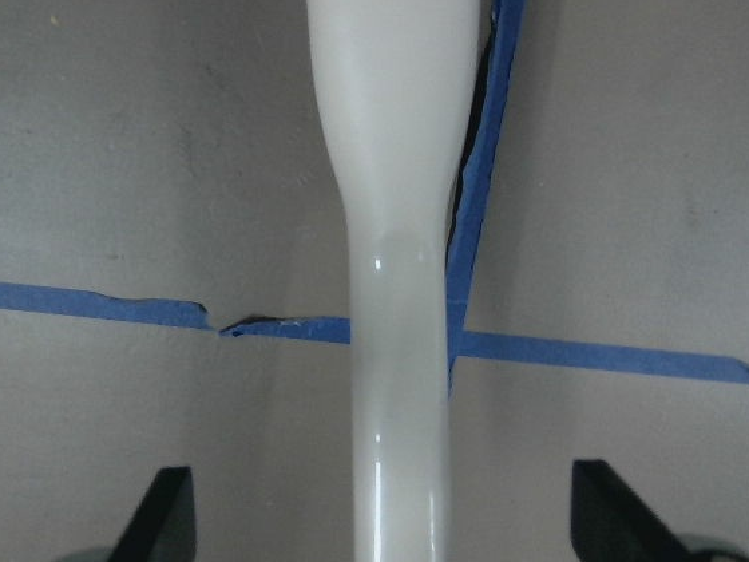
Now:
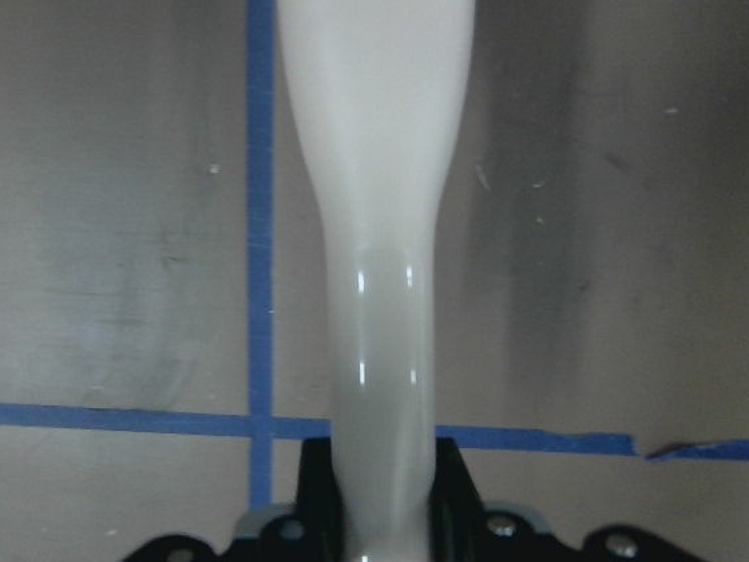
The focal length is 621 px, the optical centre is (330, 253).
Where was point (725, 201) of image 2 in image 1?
[279, 11]
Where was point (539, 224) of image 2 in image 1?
[55, 26]
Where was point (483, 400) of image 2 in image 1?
[22, 250]
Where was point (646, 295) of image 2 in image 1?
[197, 128]
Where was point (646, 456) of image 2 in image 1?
[220, 331]
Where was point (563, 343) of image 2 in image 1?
[106, 184]
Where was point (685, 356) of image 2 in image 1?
[253, 210]
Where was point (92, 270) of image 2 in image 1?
out of view
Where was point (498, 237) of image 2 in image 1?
[7, 40]
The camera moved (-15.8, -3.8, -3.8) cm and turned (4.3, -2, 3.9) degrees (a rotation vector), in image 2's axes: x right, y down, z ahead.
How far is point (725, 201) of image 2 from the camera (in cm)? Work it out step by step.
In image 1: (279, 11)
Lens distortion: small
With the camera's turn undone = (279, 11) rotated by (-4.3, 2, -3.9) degrees = (287, 67)
Parallax in x = 287 − 725 = -438 px
Pixels from centre = 287 − 330 = -43 px
Depth = (focal length × move right − pixels from centre × move ahead) ÷ parallax = (621 × (-15.8) − (-43) × (-3.8)) ÷ (-438) = (-9811.8 − 163.4) ÷ (-438) = -9975.2 ÷ (-438) = 22.8 cm
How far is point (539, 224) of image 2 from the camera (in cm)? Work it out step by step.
In image 1: (55, 26)
Lens distortion: small
With the camera's turn undone = (55, 26) rotated by (-4.3, 2, -3.9) degrees = (74, 98)
Parallax in x = 74 − 539 = -465 px
Pixels from centre = 74 − 330 = -256 px
Depth = (focal length × move right − pixels from centre × move ahead) ÷ parallax = (621 × (-15.8) − (-256) × (-3.8)) ÷ (-465) = (-9811.8 − 972.8) ÷ (-465) = -10784.6 ÷ (-465) = 23.2 cm
